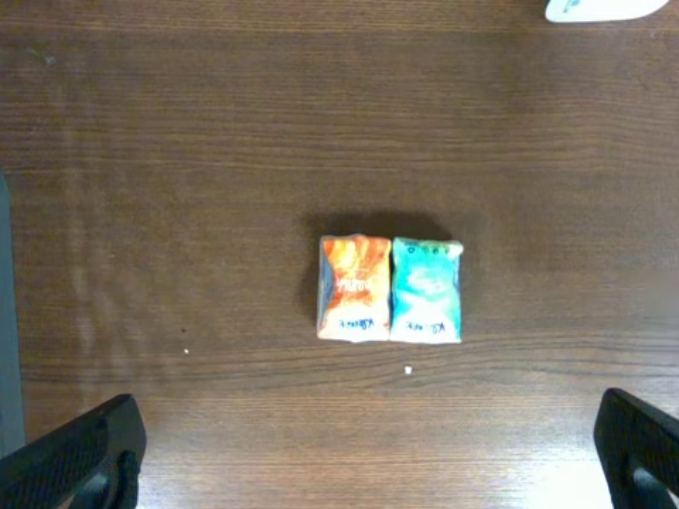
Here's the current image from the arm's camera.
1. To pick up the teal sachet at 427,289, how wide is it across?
4.9 cm
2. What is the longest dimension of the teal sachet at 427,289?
7.3 cm
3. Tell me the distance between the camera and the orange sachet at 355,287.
32.8 cm
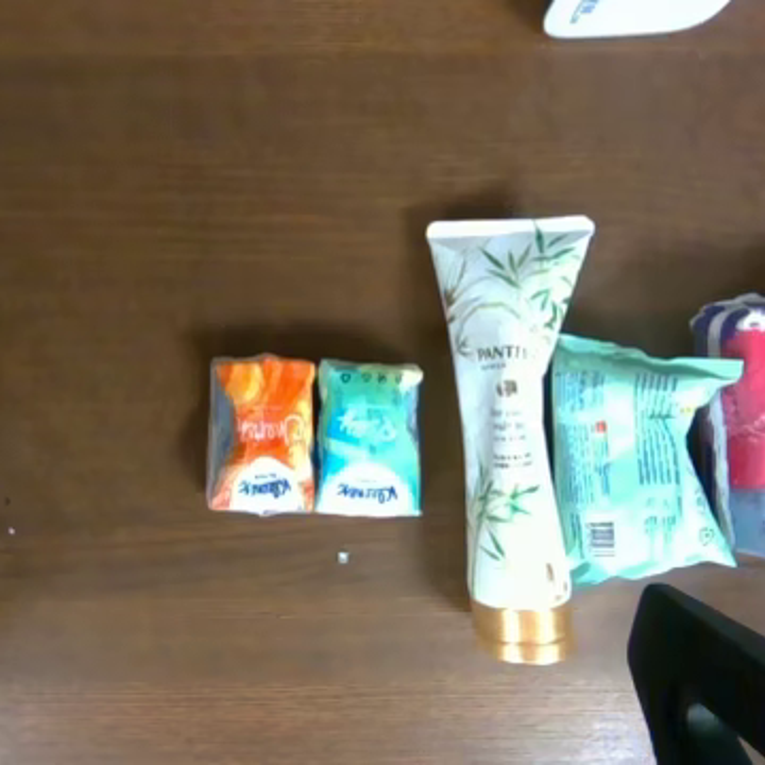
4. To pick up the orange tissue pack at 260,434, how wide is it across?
5.0 cm
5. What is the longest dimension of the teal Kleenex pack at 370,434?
7.3 cm
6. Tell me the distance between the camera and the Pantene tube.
31.2 cm
